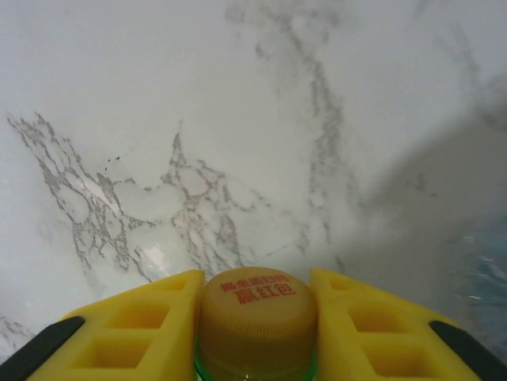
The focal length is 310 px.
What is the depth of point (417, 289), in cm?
13.3
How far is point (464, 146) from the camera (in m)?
0.12
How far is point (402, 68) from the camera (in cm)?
11.4
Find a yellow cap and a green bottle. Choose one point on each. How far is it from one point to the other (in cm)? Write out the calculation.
Yellow cap: at (257, 318), depth: about 7.2 cm
Green bottle: at (200, 367), depth: about 7.8 cm
Gap in the image plane: about 2.1 cm
Depth gap = 7.8 - 7.2 = 0.6 cm
Straight-line distance = sqrt(gap in the image plane^2 + depth gap^2) = sqrt(2.1^2 + 0.6^2) = 2.2 cm
